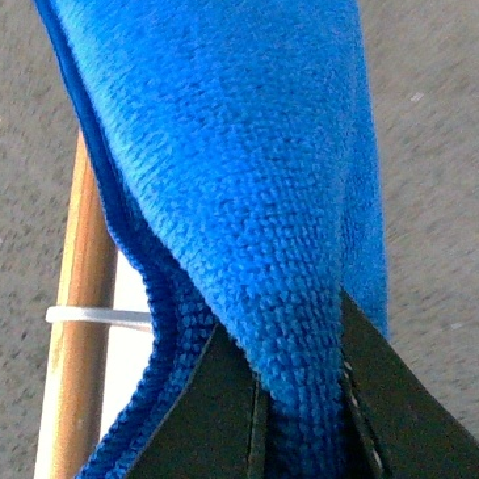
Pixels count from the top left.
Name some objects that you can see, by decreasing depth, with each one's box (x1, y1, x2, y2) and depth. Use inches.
1. white cable tie: [46, 306, 152, 332]; 5.2 in
2. wooden stick: [34, 134, 117, 479]; 5.0 in

